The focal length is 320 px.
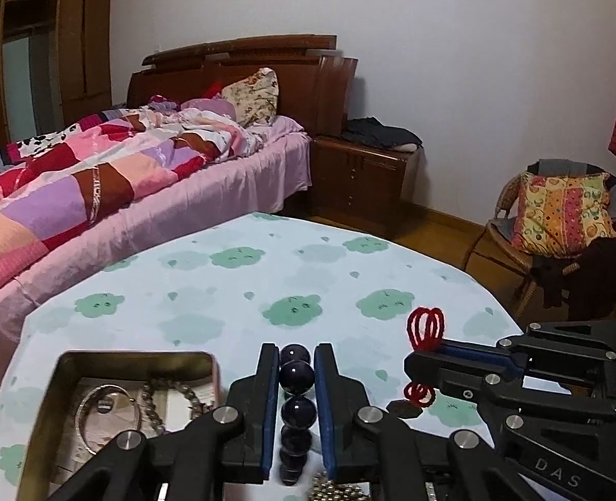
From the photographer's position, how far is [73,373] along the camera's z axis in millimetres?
210

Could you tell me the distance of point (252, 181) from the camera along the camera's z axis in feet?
4.158

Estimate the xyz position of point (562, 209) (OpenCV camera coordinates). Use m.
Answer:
(0.876, -0.159, 0.828)

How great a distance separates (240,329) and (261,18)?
7.116ft

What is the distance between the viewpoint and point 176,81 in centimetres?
197.9

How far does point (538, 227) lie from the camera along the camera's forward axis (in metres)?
0.873

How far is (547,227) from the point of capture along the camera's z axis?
84.5 centimetres

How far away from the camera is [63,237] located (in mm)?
662

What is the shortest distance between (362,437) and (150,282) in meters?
0.348

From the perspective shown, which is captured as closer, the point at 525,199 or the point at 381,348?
the point at 381,348

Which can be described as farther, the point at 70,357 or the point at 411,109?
the point at 411,109

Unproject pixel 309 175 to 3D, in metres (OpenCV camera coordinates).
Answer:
(0.007, -0.403, 1.670)

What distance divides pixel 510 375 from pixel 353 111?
190.7 cm

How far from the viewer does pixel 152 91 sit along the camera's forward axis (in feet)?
6.907

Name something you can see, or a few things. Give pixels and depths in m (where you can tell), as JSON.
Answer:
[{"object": "silver bangle", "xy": [105, 411]}, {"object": "tin", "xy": [84, 362], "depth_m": 0.213}, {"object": "dark pendant", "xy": [404, 411]}]

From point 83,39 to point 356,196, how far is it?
3088 mm

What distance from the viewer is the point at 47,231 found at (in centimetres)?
62.0
